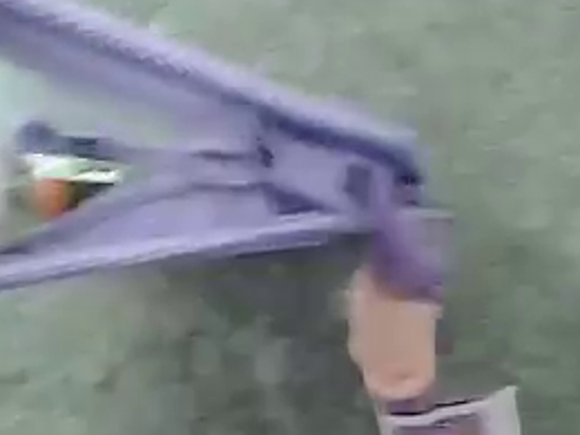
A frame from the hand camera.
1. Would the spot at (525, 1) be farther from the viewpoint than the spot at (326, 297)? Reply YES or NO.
YES.
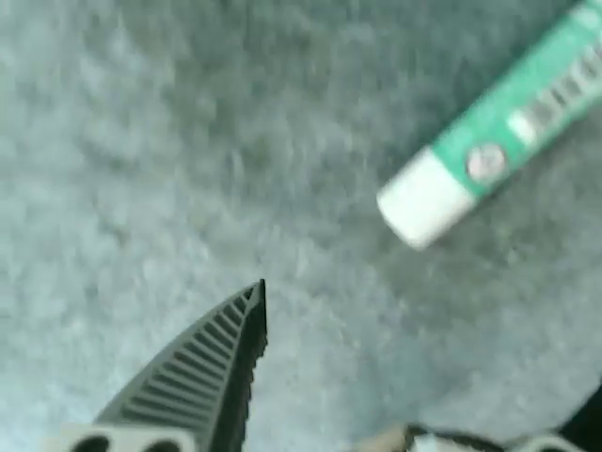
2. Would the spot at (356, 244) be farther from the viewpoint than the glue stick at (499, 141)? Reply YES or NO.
YES.
